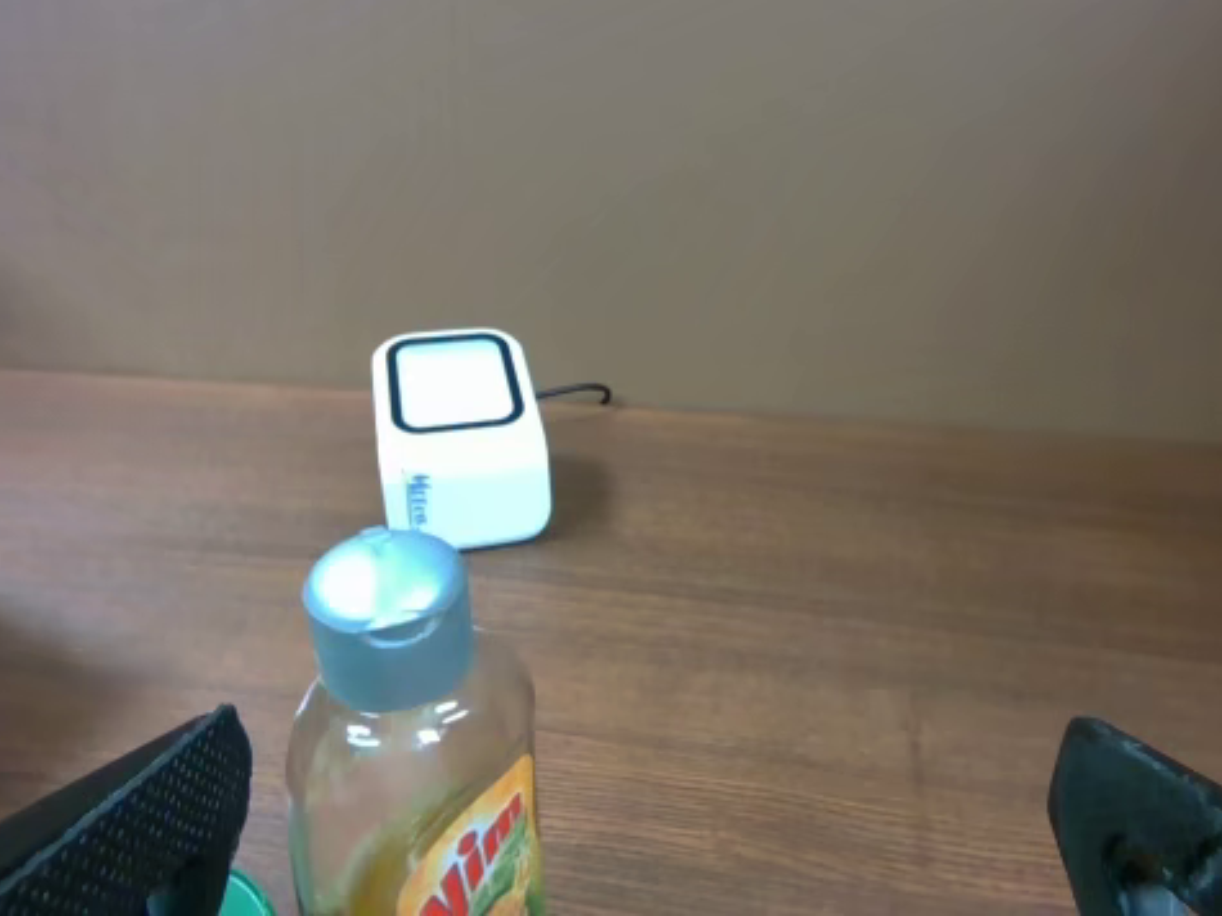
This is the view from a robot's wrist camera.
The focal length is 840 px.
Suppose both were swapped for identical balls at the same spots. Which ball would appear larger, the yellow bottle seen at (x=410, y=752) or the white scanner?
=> the yellow bottle
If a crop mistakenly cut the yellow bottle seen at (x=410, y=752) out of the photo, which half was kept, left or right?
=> right
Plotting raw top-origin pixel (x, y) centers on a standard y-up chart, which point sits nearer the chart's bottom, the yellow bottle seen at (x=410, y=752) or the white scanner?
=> the white scanner
